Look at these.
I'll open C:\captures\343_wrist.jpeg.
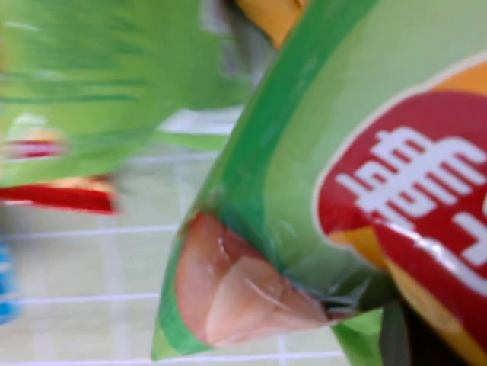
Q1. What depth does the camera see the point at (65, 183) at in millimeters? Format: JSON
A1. {"value_mm": 227}

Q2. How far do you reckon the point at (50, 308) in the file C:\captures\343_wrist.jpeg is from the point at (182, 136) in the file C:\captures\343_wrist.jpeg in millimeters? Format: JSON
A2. {"value_mm": 140}

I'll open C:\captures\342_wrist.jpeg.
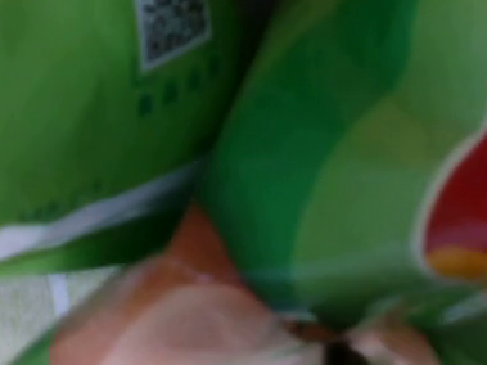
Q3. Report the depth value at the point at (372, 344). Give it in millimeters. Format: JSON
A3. {"value_mm": 94}

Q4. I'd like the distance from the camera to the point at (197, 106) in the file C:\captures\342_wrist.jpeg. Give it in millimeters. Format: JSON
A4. {"value_mm": 97}

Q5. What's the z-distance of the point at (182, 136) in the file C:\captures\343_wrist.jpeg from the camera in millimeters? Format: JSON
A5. {"value_mm": 210}

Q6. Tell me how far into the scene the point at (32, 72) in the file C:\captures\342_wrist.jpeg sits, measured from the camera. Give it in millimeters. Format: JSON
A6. {"value_mm": 77}

